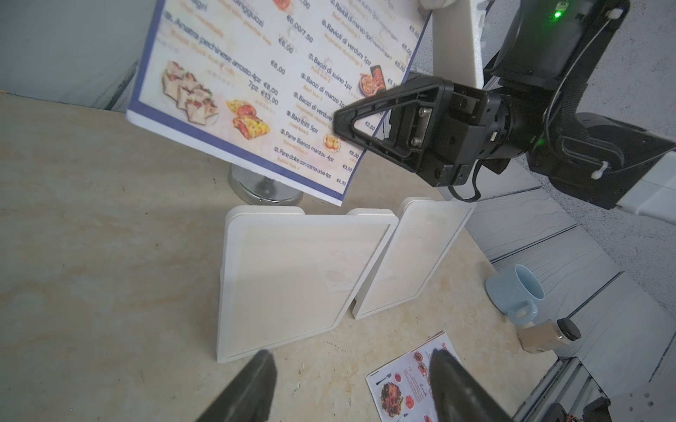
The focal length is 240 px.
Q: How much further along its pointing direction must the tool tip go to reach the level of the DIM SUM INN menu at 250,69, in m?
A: 0.095m
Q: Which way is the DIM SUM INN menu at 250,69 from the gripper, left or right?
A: left
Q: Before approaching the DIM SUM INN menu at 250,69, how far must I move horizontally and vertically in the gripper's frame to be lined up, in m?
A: left: 0.055m, up: 0.101m
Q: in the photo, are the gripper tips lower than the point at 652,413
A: no
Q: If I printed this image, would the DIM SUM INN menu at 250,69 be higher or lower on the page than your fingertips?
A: higher
